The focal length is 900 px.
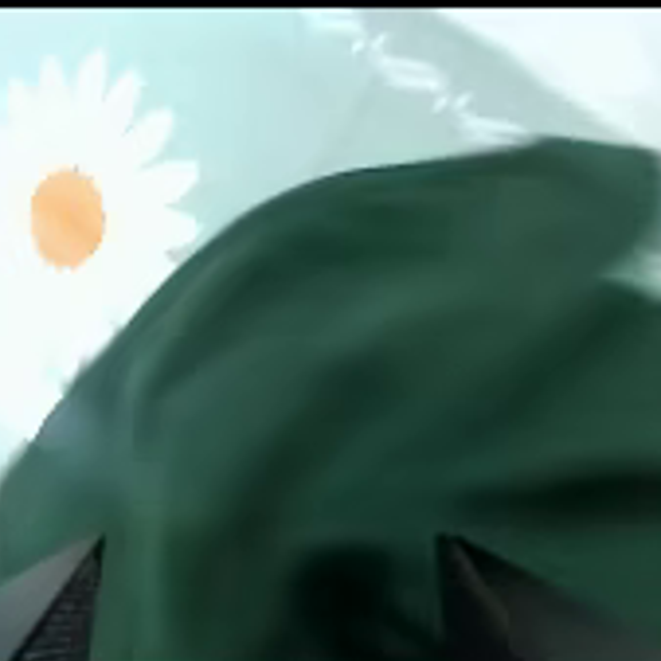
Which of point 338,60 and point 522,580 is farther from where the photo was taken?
point 338,60

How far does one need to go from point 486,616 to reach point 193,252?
0.683ft

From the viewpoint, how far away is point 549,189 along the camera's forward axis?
28.0 centimetres

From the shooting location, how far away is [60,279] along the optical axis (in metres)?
0.371

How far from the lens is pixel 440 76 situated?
11.57 inches

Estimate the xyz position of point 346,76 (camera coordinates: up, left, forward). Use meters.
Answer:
(0.085, -0.005, 0.308)

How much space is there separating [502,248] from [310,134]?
0.080 m

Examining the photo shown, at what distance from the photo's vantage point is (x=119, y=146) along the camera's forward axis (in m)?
0.351

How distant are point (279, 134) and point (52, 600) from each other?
0.205 meters

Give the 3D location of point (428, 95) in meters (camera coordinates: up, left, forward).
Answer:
(0.075, -0.031, 0.296)

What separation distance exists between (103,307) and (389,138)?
0.448ft

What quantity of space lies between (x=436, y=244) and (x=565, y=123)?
51mm

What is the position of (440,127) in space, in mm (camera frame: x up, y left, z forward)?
(65, -35, 294)

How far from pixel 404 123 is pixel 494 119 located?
0.029 meters

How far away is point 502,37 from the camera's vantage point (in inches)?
11.22

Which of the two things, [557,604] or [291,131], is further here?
[291,131]

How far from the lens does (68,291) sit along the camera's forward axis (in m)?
0.369

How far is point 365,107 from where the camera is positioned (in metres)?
0.305

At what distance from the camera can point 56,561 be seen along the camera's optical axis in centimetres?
17.1

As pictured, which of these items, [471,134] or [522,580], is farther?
[471,134]

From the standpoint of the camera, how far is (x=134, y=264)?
35.2 cm
